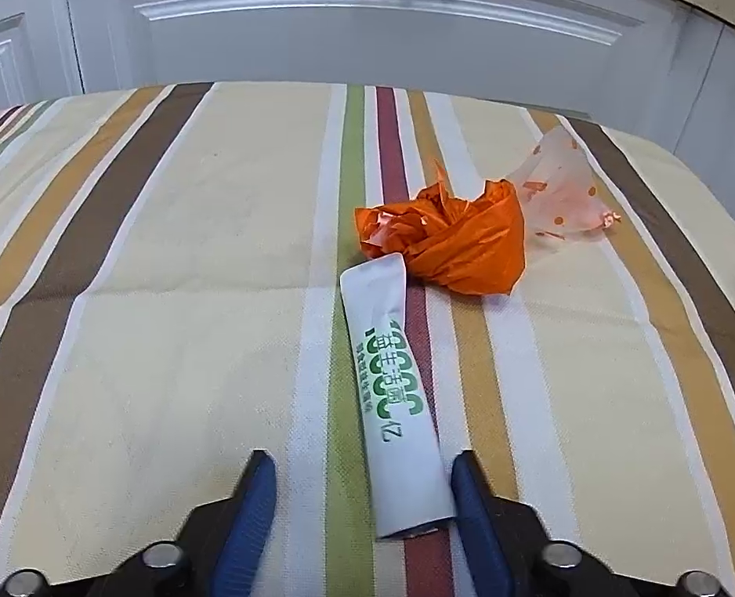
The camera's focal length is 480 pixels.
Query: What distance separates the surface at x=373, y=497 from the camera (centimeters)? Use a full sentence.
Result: The estimated depth of the surface at x=373, y=497 from the camera is 11.7cm.
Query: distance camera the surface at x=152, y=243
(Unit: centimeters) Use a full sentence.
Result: Looking through the camera, the surface at x=152, y=243 is about 18.4cm away.
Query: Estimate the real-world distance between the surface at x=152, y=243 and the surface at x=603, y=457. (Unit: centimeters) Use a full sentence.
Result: The vector from the surface at x=152, y=243 to the surface at x=603, y=457 has a length of 18.4cm.
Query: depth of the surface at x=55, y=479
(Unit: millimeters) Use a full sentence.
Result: Relative to the camera, the surface at x=55, y=479 sits at a depth of 111mm.
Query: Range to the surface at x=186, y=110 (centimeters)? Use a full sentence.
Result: From the viewpoint of this photo, the surface at x=186, y=110 is 27.9cm away.
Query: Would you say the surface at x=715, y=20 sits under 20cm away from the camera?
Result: no
